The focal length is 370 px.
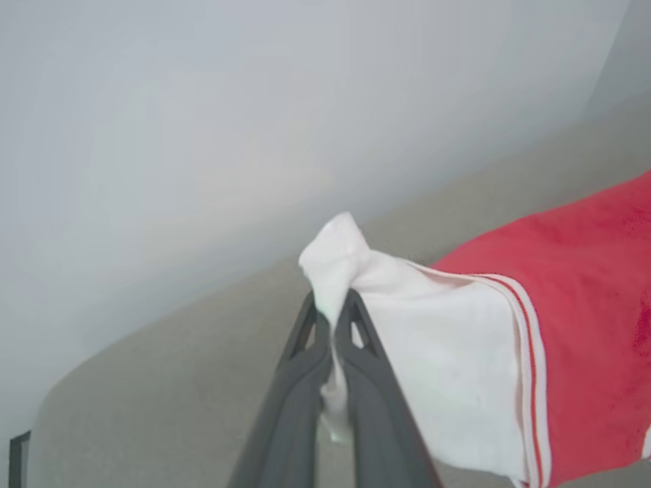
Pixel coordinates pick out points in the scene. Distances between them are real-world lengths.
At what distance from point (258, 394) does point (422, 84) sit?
420 mm

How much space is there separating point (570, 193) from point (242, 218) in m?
0.421

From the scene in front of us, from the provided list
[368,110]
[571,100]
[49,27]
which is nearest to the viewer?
[49,27]

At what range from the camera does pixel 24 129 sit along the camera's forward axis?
0.361 m

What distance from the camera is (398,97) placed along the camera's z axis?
48.7cm

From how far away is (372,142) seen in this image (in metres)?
0.529

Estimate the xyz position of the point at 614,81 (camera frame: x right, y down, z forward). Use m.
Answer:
(0.501, -0.282, 0.610)

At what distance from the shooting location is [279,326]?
0.389m

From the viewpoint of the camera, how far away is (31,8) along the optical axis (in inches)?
11.58

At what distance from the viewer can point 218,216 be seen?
0.522 m

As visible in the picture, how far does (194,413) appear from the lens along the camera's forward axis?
0.359 meters

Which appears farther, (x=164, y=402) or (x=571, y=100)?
(x=571, y=100)

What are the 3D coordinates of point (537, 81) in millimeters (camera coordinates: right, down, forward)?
(321, -248, 545)

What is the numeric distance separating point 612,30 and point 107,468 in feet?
2.761

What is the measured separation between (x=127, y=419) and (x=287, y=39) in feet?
1.367

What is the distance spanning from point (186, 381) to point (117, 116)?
27.9 cm

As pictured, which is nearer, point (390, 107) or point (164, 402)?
point (164, 402)

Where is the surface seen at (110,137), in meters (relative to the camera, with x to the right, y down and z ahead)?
(-0.227, -0.113, 0.398)

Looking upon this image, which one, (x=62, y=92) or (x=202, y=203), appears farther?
(x=202, y=203)

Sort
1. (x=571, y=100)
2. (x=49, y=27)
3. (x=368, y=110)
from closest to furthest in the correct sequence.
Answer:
(x=49, y=27), (x=368, y=110), (x=571, y=100)

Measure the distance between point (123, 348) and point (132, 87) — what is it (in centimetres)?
27.7

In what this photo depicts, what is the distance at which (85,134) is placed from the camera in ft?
1.267

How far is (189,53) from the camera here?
0.363m
